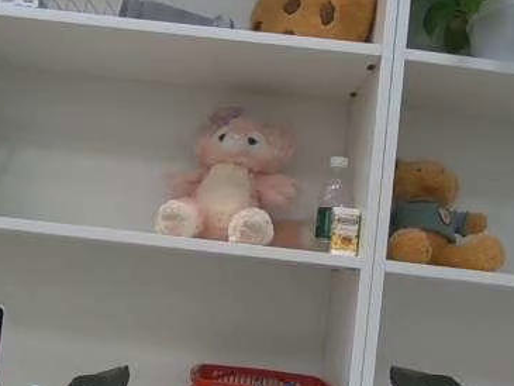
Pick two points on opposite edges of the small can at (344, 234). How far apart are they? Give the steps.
Actual size ≈ 7.7 cm
Edges: (344, 254), (346, 208)
Size in pixels = √((346 - 344)² + (254 - 208)²) = 46 px
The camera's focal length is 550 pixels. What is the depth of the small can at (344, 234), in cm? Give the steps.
Depth = focal length × actual size / size in pixels = 550 × 7.7 / 46 = 92.1 cm
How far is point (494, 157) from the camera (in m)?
1.124
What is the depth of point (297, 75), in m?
1.004
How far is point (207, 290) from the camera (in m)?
1.105
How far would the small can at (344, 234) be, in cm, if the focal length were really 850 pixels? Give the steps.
Depth = focal length × actual size / size in pixels = 850 × 7.7 / 46 = 142.3 cm
